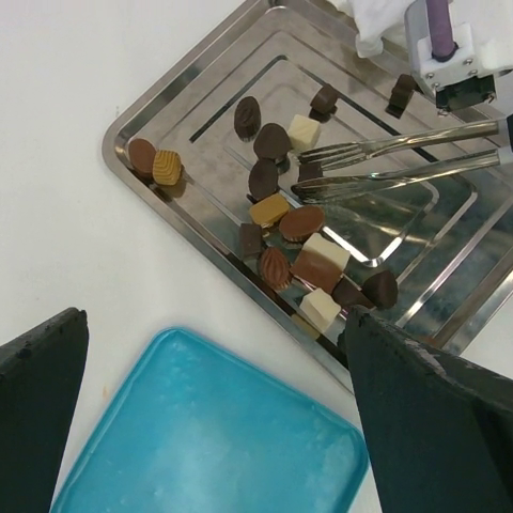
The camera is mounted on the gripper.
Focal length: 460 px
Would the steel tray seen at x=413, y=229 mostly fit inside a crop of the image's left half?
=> no
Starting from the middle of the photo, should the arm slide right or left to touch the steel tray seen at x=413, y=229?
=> right
